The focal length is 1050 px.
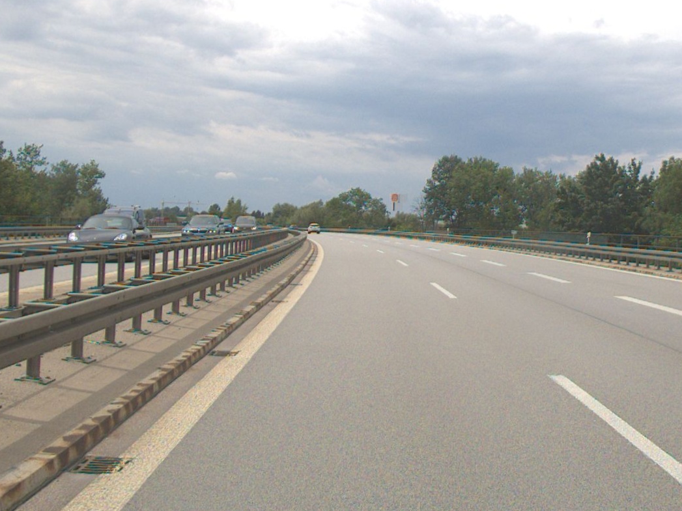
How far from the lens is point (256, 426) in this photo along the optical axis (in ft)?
25.7

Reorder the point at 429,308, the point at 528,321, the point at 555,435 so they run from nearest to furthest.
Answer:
1. the point at 555,435
2. the point at 528,321
3. the point at 429,308

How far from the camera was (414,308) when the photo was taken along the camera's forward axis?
1904 centimetres

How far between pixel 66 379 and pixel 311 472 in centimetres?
326

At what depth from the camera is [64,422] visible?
739cm

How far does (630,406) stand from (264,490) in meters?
4.01

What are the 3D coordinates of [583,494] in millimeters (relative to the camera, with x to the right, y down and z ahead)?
(1340, 1258, 5782)

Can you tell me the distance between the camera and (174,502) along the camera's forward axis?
18.8 ft

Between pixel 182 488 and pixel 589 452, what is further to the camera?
pixel 589 452

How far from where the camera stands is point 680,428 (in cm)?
767

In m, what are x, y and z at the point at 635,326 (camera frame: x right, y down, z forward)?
(4.40, 1.02, 15.52)

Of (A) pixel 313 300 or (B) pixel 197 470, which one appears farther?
(A) pixel 313 300

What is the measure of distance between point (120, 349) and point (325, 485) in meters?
5.34

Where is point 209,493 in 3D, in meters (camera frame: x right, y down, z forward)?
(-0.73, 1.27, 5.98)

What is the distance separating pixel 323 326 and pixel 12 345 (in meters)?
8.60

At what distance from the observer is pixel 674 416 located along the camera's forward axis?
8.09 metres

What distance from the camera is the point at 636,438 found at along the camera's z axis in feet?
23.9

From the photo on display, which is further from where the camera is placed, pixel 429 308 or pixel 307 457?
pixel 429 308

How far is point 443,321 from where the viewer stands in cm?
1628

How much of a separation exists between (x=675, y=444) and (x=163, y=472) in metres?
3.41

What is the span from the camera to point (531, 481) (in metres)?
6.09

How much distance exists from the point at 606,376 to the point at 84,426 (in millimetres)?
5307

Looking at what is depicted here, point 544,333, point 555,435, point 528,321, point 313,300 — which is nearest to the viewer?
point 555,435
